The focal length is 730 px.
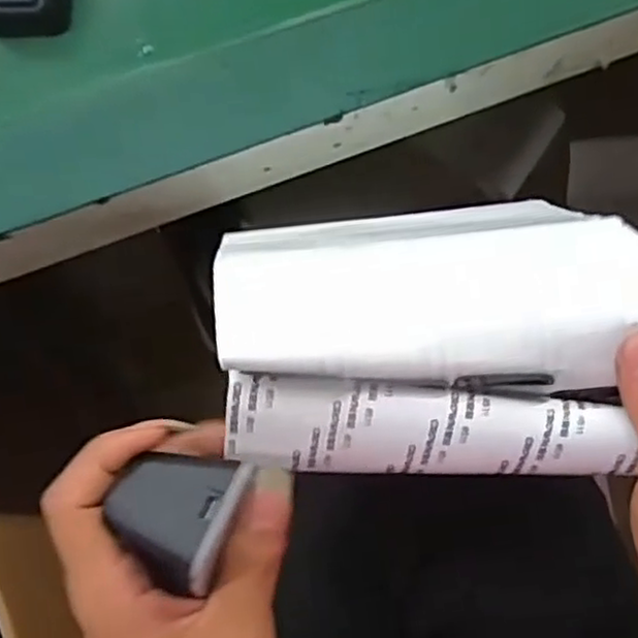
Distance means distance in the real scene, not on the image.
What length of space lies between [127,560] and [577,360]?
177mm

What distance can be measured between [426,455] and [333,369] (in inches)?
2.13

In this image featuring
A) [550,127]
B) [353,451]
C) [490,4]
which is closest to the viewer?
[353,451]

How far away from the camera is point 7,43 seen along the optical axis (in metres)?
0.416

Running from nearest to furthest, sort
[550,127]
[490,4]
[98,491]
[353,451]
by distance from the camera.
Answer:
[98,491]
[353,451]
[490,4]
[550,127]

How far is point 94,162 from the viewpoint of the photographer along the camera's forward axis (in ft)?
1.330

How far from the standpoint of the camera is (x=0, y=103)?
406 millimetres

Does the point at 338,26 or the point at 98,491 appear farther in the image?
the point at 338,26

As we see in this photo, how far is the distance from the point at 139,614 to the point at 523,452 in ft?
0.500

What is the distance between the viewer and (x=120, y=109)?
0.408 m

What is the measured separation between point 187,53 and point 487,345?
247 mm

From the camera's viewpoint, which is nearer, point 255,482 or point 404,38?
point 255,482

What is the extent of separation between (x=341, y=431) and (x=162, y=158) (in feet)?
0.676

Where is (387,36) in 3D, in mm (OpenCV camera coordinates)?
(39, -150, 413)

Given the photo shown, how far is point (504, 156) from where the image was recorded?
3.671ft

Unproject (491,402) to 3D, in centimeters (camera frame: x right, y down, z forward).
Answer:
(6.6, 3.2, 27.1)

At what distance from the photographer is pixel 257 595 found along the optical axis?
0.252 m

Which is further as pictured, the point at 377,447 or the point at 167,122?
the point at 167,122

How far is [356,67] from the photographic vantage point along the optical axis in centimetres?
41.7

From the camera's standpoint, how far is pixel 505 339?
0.260 metres

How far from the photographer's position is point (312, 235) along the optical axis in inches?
13.89

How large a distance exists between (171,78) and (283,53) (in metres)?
0.060

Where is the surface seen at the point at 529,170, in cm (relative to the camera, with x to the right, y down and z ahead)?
(32.8, -22.6, 113.2)
